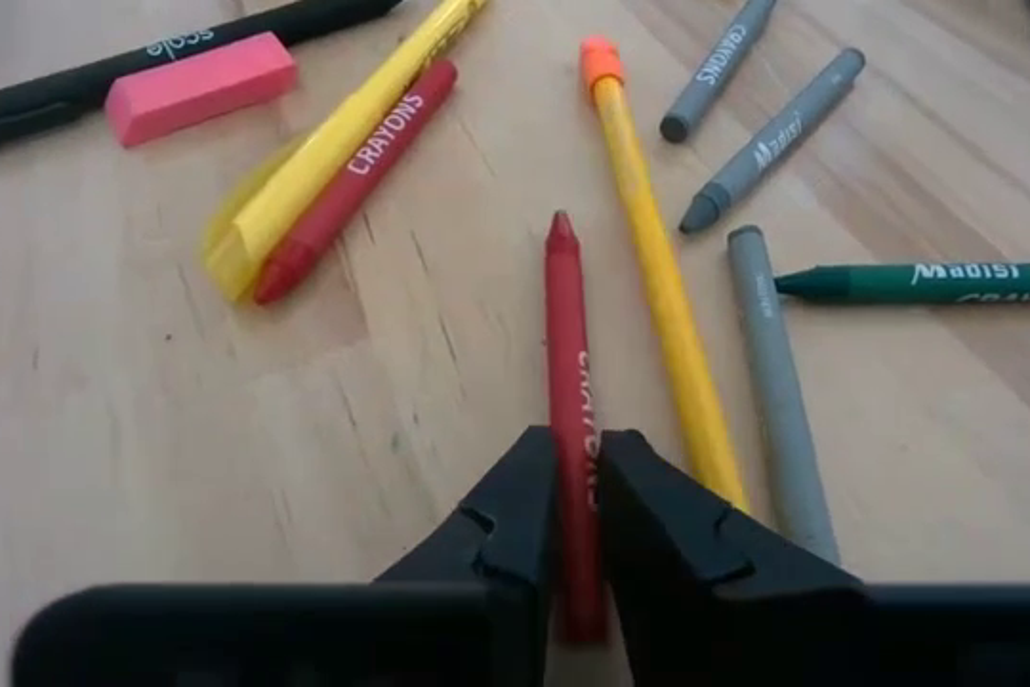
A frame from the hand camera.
Query: Where along the depth axis is the yellow pencil at (660,287), counting from the camera?
Result: about 5.0 in
Query: The pink eraser at (201,86): how long?
Result: about 1.9 in
Query: What's the 3D distance the pink eraser at (201,86) to the red crayon at (571,384)?
Result: about 5.0 in
